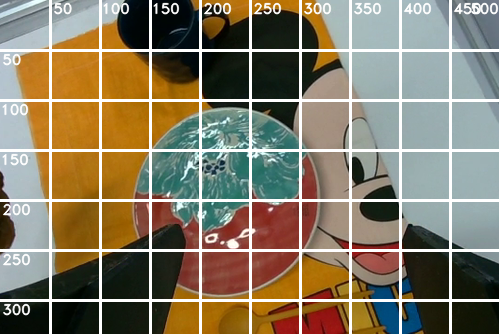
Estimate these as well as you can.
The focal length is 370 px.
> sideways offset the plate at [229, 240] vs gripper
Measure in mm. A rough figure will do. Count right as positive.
-72
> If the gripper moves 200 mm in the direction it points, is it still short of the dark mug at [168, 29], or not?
yes
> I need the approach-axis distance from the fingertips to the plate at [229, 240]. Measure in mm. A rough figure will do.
145
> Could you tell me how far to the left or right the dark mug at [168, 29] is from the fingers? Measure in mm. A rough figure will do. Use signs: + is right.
-162
